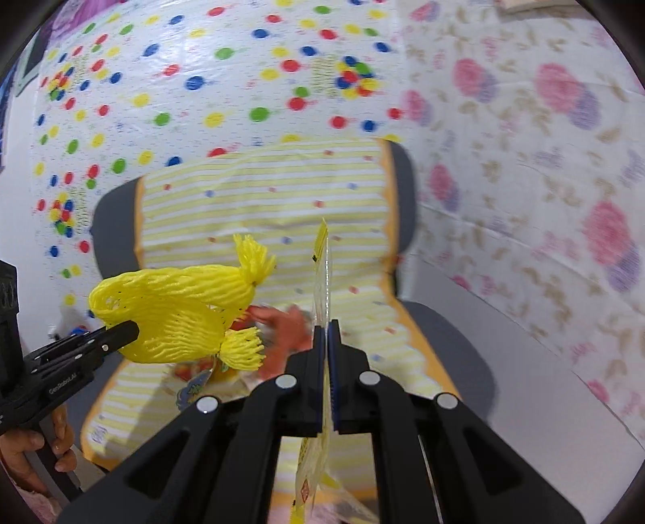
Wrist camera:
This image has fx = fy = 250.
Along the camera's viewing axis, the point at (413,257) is 84.5 cm out.
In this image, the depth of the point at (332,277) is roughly 53.2 cm.
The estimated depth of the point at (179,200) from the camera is 44.3 cm.
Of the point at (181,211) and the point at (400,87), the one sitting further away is the point at (400,87).
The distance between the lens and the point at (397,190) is 47.4 cm.
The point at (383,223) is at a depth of 48.7 cm.
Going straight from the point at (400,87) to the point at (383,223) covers 50.4 cm.
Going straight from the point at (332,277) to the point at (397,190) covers 22.8 cm.
